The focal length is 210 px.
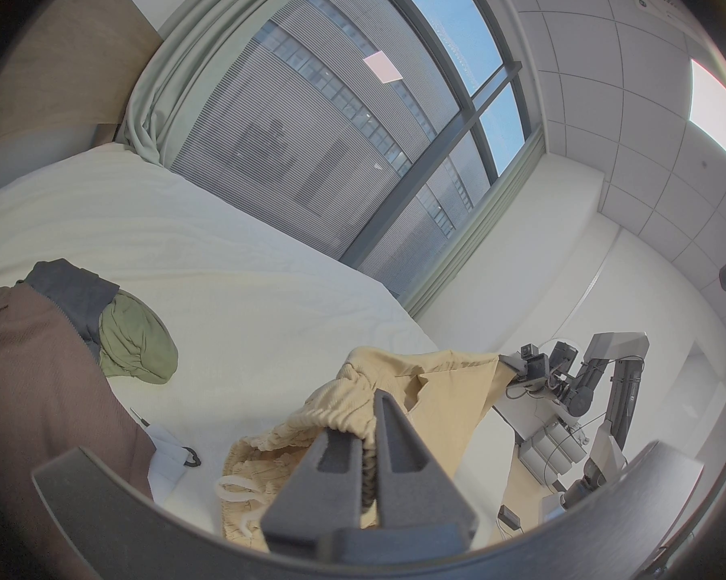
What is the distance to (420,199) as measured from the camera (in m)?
1.540

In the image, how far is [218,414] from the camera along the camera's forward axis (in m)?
0.222

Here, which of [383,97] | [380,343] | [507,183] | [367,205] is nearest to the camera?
[380,343]

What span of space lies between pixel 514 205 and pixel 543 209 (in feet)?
1.066

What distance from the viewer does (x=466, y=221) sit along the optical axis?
5.814ft

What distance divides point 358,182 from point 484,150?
4.090ft

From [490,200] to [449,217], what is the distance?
17.34 inches

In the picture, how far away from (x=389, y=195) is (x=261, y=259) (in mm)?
1156

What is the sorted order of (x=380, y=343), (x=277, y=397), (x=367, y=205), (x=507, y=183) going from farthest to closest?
(x=507, y=183) → (x=367, y=205) → (x=380, y=343) → (x=277, y=397)

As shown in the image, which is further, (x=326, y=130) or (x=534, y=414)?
(x=534, y=414)

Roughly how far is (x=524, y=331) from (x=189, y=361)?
265.2 cm

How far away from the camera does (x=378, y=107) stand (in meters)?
1.030

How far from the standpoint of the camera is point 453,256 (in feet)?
6.196

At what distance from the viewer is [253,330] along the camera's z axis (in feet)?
1.299

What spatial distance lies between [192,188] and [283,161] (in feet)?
1.697

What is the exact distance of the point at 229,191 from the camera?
95.8 centimetres

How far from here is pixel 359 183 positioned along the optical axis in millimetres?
1325

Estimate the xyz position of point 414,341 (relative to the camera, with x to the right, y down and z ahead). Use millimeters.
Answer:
(270, 271, 1061)

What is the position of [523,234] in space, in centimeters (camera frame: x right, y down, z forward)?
(166.6, -57.0, 180.5)

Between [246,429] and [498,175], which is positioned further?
[498,175]

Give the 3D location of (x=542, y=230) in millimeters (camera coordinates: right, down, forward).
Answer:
(1854, -603, 1692)

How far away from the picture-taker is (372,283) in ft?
5.108

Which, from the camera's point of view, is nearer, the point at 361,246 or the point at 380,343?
the point at 380,343
